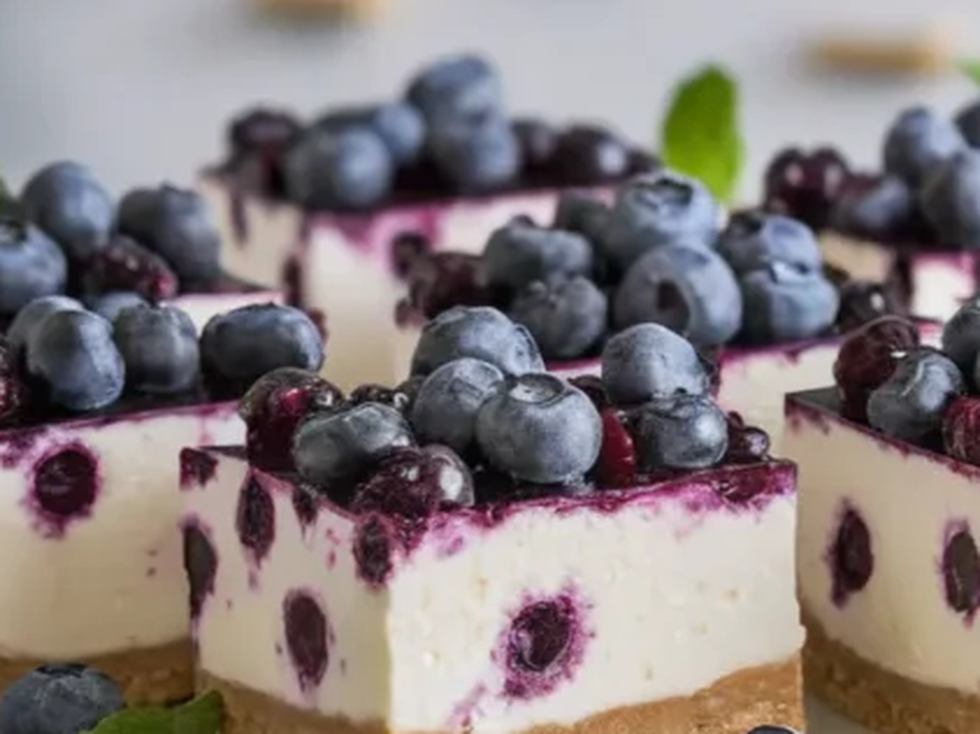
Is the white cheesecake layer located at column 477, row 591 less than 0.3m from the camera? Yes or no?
no
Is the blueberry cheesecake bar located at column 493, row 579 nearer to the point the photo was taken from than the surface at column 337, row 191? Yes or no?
yes
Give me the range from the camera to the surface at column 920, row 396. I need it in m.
0.700
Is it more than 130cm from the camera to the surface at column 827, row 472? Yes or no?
no
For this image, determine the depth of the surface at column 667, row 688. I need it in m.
0.691
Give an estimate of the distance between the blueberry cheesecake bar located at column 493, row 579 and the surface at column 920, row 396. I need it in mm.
62
